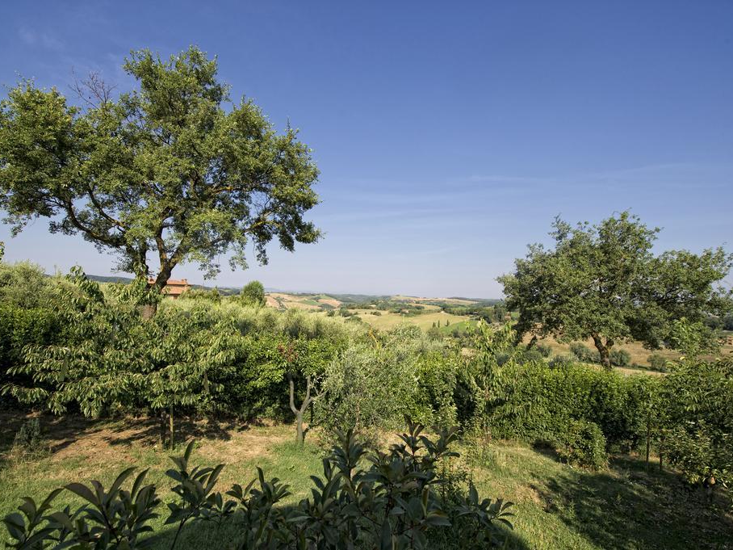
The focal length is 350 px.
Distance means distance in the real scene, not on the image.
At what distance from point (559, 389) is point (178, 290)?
6205 centimetres

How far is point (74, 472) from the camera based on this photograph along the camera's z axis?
7.42 metres

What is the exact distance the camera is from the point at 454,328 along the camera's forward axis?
43.8 m

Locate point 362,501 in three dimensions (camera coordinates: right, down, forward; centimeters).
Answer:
(-3, 123, 190)

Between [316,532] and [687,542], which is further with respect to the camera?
[687,542]

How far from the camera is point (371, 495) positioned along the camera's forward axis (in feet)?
6.19

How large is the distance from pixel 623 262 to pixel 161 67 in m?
25.1

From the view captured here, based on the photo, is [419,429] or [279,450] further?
[279,450]

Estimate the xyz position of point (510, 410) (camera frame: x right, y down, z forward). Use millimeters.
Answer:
(4732, 4497, 11844)

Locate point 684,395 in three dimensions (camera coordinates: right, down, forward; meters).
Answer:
(5.46, 2.07, 6.31)

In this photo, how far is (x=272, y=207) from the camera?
56.1 ft

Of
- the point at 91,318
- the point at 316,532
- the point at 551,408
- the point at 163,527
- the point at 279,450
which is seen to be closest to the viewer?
the point at 316,532

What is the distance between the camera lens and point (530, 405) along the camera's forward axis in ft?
39.5

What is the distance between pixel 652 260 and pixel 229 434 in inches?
881

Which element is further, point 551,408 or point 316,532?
point 551,408

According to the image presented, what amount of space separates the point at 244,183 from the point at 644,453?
60.6 ft

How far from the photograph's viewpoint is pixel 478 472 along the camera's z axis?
368 inches

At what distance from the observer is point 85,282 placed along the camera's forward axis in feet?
26.2

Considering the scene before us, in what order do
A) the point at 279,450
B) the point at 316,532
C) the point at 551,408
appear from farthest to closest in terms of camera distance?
the point at 551,408
the point at 279,450
the point at 316,532

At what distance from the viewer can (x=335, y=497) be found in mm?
1975

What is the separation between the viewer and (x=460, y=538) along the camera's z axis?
2242 millimetres

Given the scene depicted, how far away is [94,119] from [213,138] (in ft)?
16.4

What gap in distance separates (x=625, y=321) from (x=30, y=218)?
28.6 meters
